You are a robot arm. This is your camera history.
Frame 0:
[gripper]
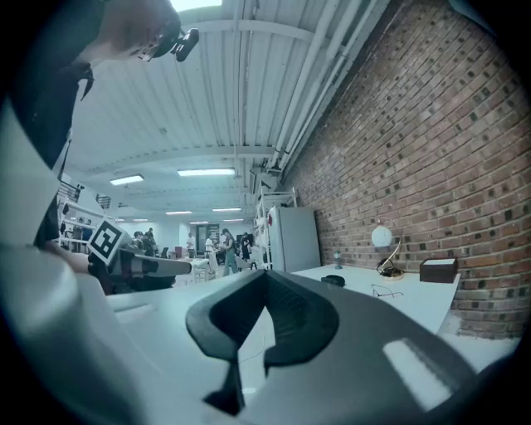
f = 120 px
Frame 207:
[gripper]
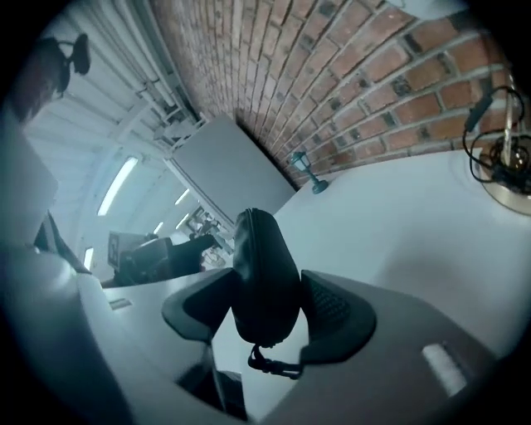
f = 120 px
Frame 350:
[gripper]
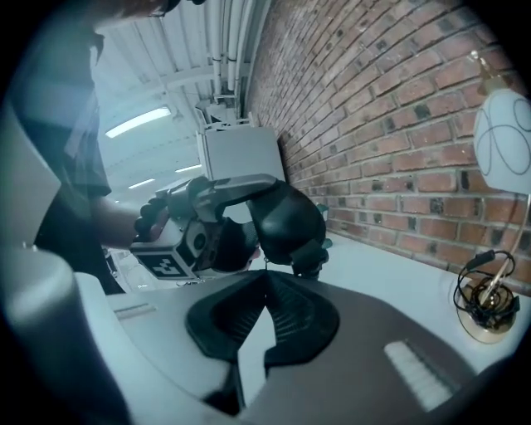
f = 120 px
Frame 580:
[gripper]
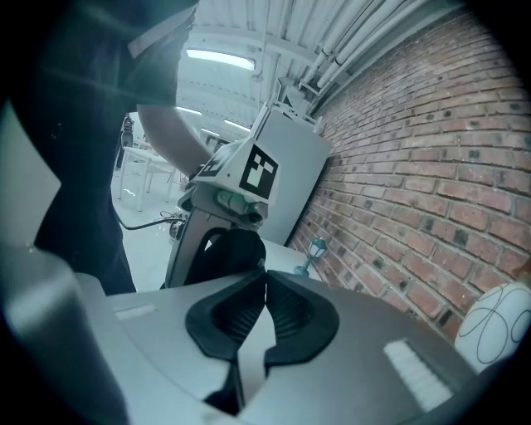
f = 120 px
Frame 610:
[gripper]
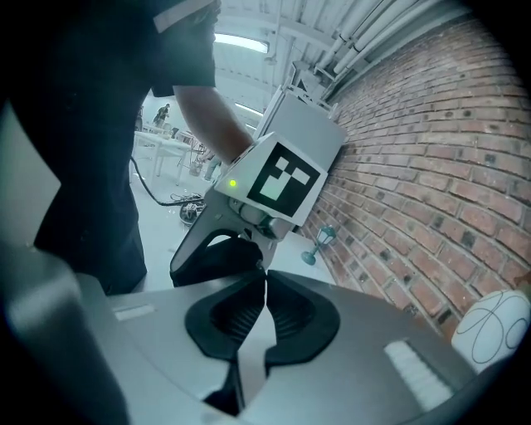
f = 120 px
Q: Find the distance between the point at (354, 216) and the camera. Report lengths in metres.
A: 0.53 m
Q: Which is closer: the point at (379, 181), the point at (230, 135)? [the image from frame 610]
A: The point at (230, 135)
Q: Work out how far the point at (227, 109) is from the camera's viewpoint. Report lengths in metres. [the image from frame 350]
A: 1.74 m
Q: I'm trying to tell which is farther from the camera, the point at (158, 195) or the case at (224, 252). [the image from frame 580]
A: The point at (158, 195)
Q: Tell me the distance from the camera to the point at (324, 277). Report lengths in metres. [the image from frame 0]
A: 0.76 m
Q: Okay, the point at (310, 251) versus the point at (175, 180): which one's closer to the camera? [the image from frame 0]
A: The point at (310, 251)
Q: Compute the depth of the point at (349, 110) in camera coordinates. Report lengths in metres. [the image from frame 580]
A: 0.80 m
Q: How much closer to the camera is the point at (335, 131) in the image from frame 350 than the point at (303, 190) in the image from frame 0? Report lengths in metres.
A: 1.66 m
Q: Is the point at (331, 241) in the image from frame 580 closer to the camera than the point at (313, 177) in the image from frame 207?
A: No
